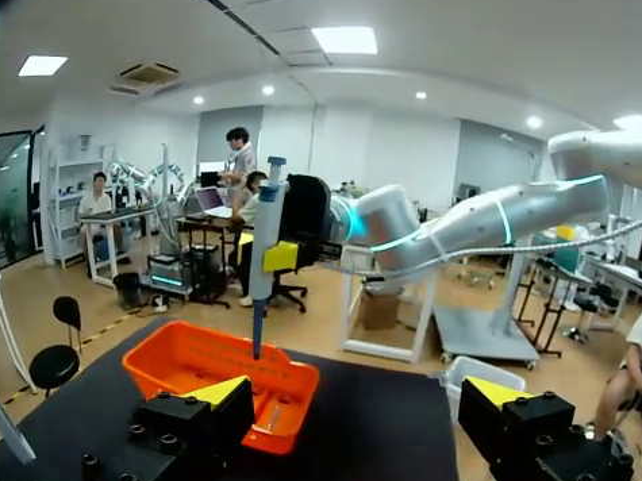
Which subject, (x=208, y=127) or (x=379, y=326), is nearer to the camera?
(x=379, y=326)

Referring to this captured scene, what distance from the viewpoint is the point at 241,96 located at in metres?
4.545

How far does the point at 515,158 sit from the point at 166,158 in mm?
5411

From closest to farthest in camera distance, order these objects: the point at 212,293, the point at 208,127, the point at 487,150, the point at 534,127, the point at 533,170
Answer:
the point at 533,170 < the point at 212,293 < the point at 534,127 < the point at 487,150 < the point at 208,127

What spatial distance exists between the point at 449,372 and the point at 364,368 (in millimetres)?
998

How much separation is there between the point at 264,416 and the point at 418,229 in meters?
0.400

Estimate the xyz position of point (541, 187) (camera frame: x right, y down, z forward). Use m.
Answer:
(0.382, -0.109, 0.393)

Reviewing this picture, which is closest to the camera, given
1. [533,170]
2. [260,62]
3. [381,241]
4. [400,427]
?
[400,427]

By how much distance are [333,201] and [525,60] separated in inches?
115.31

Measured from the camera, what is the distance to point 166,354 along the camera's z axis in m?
0.441

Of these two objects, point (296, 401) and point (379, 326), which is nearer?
point (296, 401)

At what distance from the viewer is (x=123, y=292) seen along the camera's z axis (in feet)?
6.777

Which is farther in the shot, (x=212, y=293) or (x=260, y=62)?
(x=260, y=62)

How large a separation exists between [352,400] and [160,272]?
2.508 meters

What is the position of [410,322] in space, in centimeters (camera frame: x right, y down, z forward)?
(74.8, 68.5, 226.7)

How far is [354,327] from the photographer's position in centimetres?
215.4

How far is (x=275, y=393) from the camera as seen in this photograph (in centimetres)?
42.9

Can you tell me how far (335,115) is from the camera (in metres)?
4.754

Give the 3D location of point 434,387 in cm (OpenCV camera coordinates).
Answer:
(21.0, 27.3, 45.7)

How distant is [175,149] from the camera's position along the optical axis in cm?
529.1

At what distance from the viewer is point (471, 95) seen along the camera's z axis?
3151 mm

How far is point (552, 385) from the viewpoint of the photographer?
1.336 meters

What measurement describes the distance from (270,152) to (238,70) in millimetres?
2034
